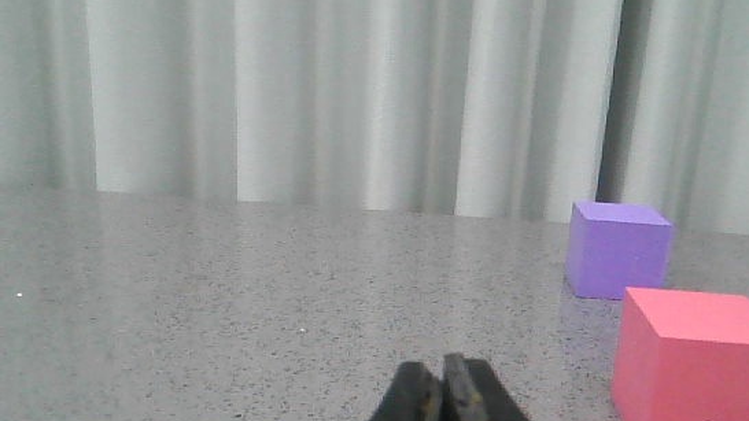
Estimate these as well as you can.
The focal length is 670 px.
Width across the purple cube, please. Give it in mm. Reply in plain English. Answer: About 71 millimetres across.
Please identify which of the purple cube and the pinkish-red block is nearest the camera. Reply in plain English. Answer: The pinkish-red block is in front.
